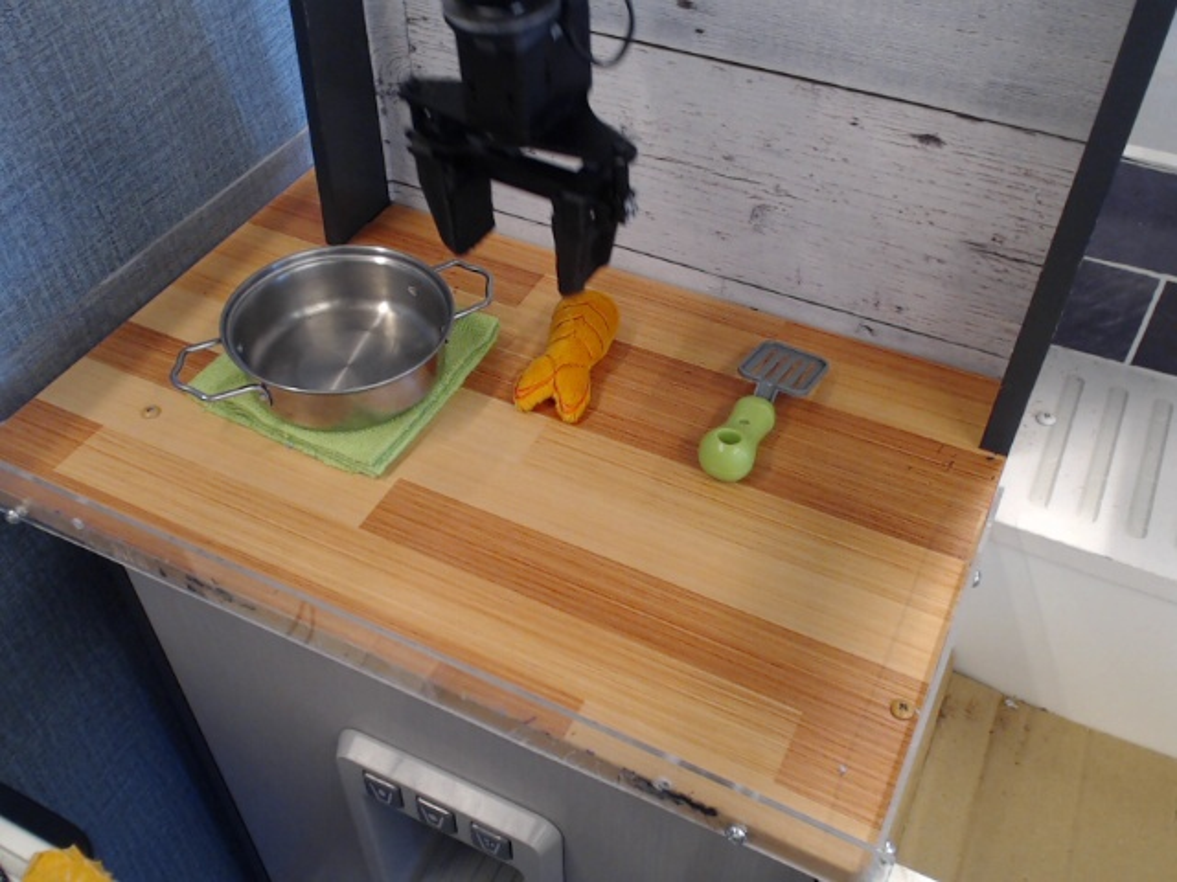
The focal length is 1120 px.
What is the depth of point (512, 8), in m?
0.372
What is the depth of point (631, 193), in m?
0.411
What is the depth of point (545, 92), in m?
0.402
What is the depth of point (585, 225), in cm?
41.1
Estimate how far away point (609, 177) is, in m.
0.404
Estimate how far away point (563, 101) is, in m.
0.415
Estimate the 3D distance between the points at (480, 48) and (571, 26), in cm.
3.6
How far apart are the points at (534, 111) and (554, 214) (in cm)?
3.7
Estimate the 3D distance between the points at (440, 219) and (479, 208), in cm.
2.1
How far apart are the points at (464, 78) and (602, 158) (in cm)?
5.8
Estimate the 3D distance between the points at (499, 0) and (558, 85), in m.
0.044
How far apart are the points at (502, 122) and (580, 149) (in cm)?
3.1
